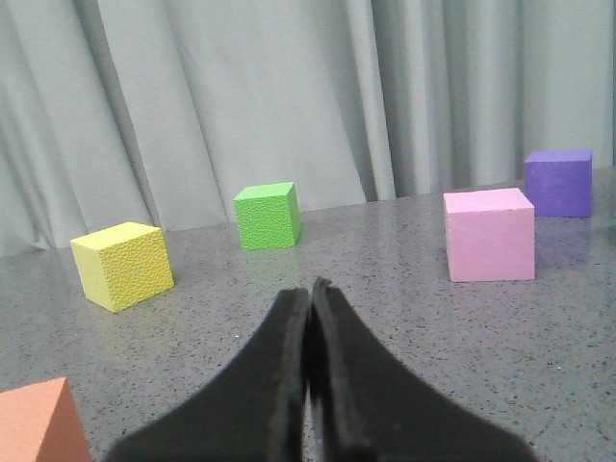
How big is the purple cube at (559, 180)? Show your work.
True span ≈ 7.1 cm
Edge pixels: (559, 150), (559, 216)
Apparent span = 216 - 150 = 66 px
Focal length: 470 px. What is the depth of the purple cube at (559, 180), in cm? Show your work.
Depth = focal length × true span / apparent span = 470 × 7.1 / 66 = 50.6 cm
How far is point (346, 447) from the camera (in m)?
0.06
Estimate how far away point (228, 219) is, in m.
0.66
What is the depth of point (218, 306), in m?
0.40
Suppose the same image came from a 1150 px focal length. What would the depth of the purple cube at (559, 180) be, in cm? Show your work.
Depth = focal length × true span / apparent span = 1150 × 7.1 / 66 = 123.7 cm
